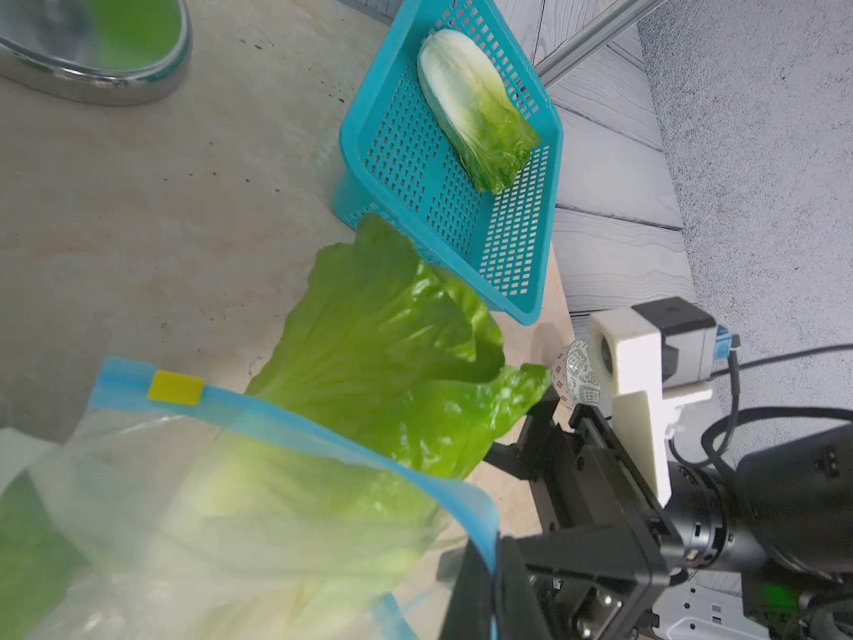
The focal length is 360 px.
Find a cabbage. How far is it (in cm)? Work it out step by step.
Location: (493, 138)
Edge pixels: (441, 127), (506, 90)
Apparent size = √((506 − 441)² + (127 − 90)²) = 75 px
True size ≈ 8.9 cm
Depth = focal length × true size ÷ apparent size = 360 × 8.9 ÷ 75 = 42.7 cm
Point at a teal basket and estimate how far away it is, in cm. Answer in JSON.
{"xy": [483, 234], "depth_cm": 49.6}
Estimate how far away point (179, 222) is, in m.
0.258
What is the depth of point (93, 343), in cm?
21.9
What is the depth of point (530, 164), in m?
0.514
